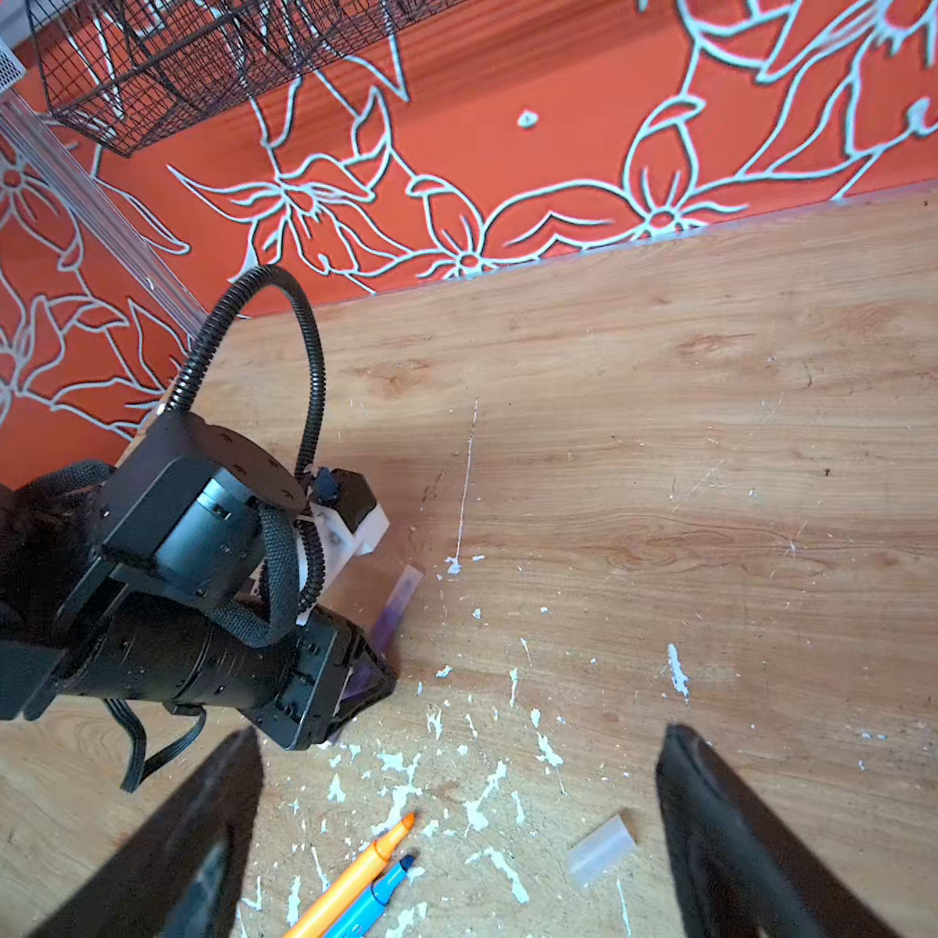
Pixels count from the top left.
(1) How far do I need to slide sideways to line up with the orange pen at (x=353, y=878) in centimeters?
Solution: 6.0 centimeters to the left
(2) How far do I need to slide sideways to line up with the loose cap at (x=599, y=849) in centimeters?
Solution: 7.5 centimeters to the right
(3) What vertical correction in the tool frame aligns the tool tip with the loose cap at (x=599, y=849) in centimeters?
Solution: 20.8 centimeters down
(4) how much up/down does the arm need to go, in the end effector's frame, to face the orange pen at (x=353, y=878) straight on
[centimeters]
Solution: 25.9 centimeters down
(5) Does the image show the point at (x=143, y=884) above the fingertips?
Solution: no
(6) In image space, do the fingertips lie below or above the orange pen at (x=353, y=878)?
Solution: above
